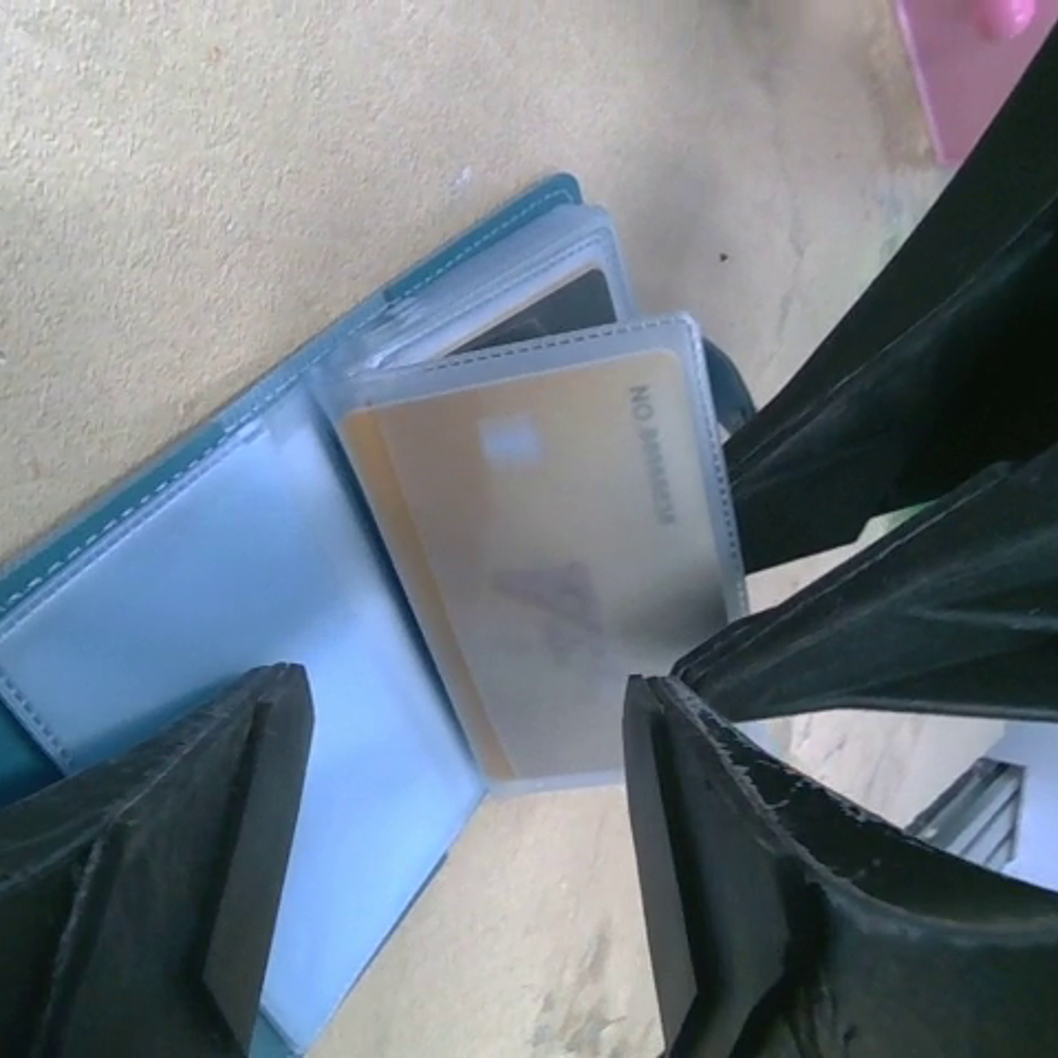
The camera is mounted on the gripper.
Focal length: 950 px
Tell me the width of the tan credit card at column 534, row 474 in the real world. I need it in centimeters. Answer in a sentence. My estimate is 5.5cm.
